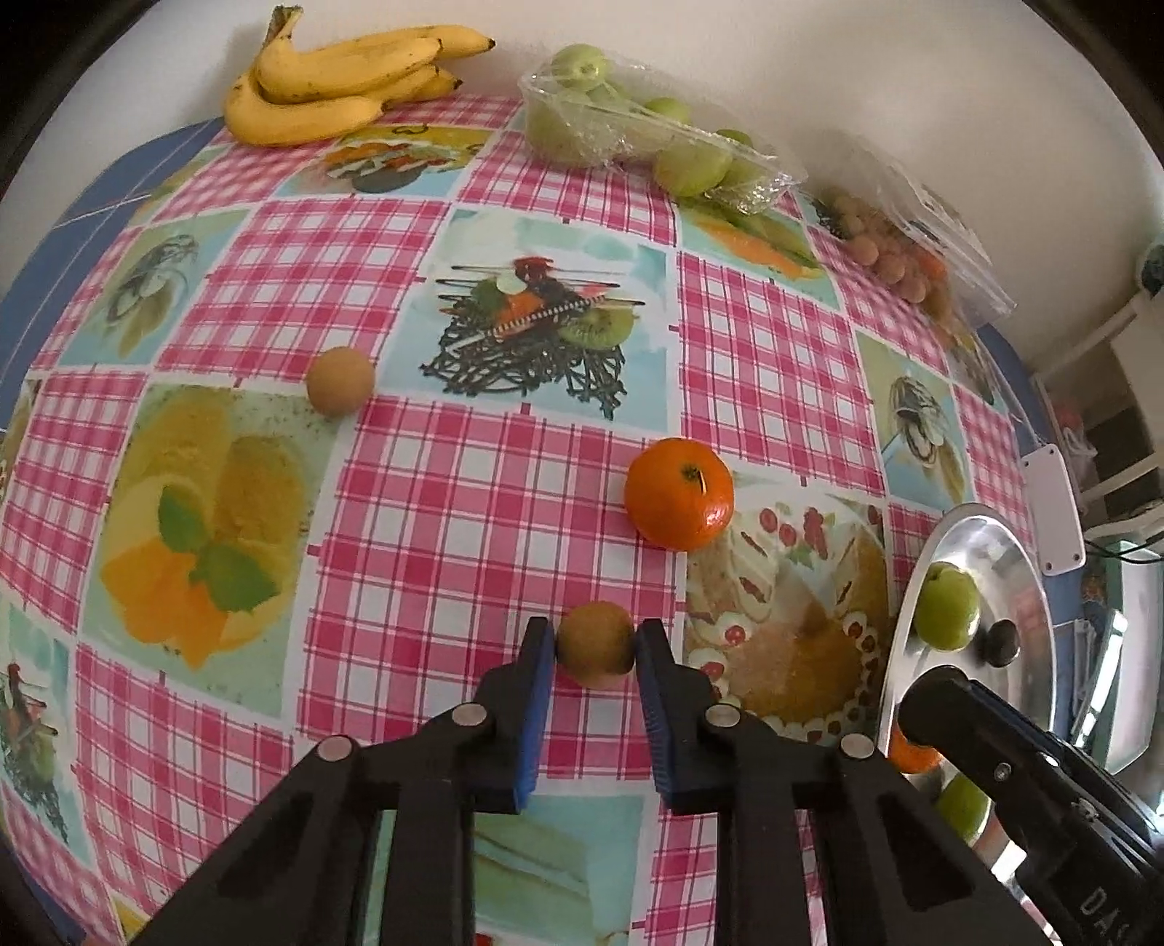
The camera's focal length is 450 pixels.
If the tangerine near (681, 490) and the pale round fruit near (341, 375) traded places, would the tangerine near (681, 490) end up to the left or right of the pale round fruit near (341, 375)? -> Left.
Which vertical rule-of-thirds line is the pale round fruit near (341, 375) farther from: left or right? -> Right.
